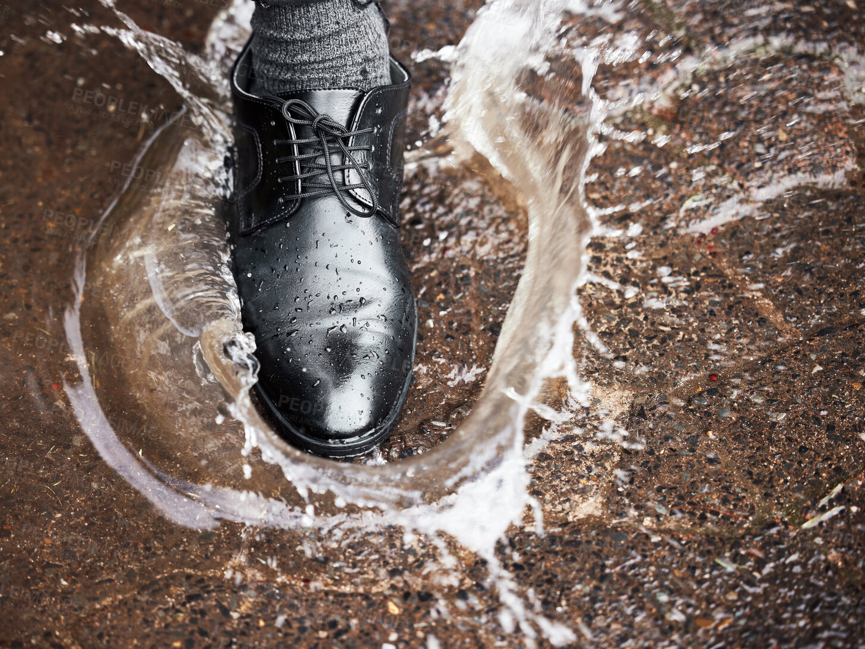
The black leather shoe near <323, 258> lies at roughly 48cm from the camera.
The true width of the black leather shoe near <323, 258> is 9cm.
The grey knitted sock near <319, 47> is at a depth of 49cm.
